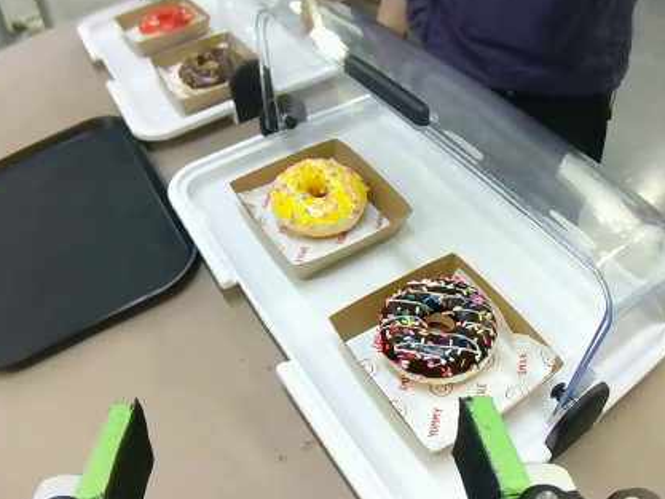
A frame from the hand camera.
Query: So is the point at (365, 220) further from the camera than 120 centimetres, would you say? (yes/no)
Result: No.
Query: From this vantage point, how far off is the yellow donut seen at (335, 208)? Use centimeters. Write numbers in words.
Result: Fifty-three centimetres.
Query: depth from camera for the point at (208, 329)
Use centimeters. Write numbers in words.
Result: Fifty-two centimetres.
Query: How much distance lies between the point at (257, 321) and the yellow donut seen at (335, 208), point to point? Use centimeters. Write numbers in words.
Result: Twelve centimetres.
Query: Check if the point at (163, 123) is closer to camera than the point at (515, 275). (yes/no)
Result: No.
